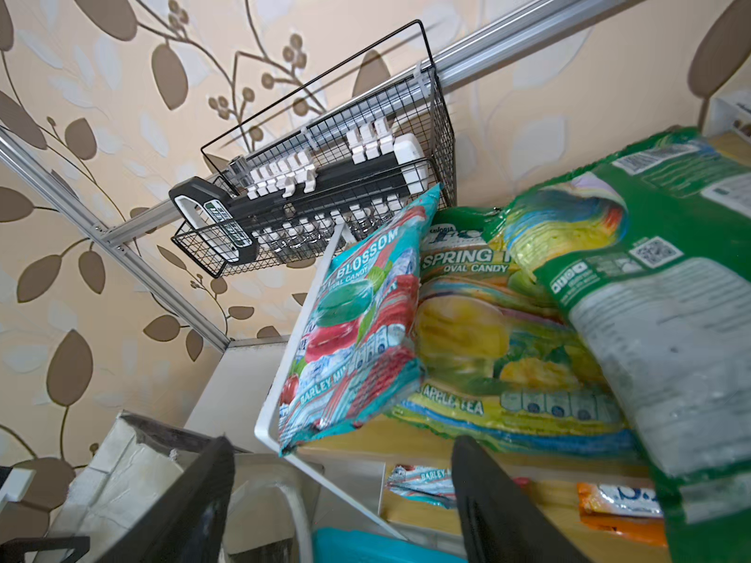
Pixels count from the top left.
Looking at the front of a transparency of this image, is the teal-red packet at (349, 331) on the right or left of the yellow-green packet at (491, 341)?
A) right
B) left
B)
If this photo were mirrored left-to-right, would the teal-red packet at (349, 331) then appear to the left of the yellow-green packet at (491, 341)?
A) no
B) yes
A)
